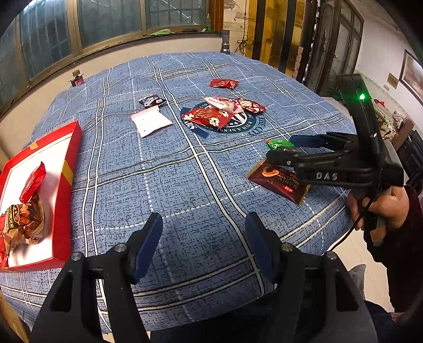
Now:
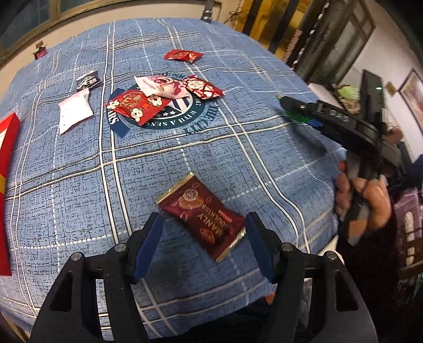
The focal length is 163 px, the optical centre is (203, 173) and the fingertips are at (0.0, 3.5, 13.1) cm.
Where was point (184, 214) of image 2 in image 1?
[269, 179]
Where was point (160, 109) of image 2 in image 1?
[228, 120]
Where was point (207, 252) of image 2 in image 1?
[291, 201]
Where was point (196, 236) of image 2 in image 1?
[282, 191]
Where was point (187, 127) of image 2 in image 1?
[249, 132]
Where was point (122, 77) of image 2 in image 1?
[183, 100]
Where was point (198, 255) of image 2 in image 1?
[285, 203]
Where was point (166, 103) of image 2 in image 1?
[231, 116]
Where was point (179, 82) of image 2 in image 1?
[236, 101]
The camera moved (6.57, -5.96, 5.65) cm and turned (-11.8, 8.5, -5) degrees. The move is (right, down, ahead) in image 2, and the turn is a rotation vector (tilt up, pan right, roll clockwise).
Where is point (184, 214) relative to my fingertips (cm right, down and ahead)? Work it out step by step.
In image 1: (269, 179)
Lens distortion: small
Corrected for the turn = (269, 179) rotated by (11.8, -8.5, 5) degrees = (243, 150)
Disparity in y = 150 - 214 = -64 px
Pixels from centre = 150 - 173 = -23 px
Depth = (focal length * move down - pixels from centre * move ahead) / disparity = (163 * (-5.96) - (-23) * 5.65) / (-64) = (-971.48 - (-129.95)) / (-64) = -841.53 / (-64) = 13.1 cm
Right of the camera = (x - centre x) * depth / focal length = (184 - 203) * 13.1 / 163 = -1.5 cm
Down from the camera = (y - centre y) * depth / focal length = (214 - 173) * 13.1 / 163 = 3.3 cm
From the fingertips = (right, down, depth) - fingertips = (-1.5, 3.3, 13.1) - (0.0, 3.5, 13.1) = (-1.5, -0.2, 0.0) cm
Between the fingers? yes
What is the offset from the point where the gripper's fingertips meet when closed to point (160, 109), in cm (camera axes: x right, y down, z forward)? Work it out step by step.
In image 1: (228, 120)
Lens distortion: too large to triangulate
Depth by eye ~ 17.6 cm
Right of the camera ~ -5.1 cm
Down from the camera ~ -7.5 cm
From the fingertips = (right, down, depth) - fingertips = (-5.1, -7.5, 17.6) - (0.0, 3.5, 13.1) = (-5.1, -11.0, 4.5) cm
Between the fingers? no
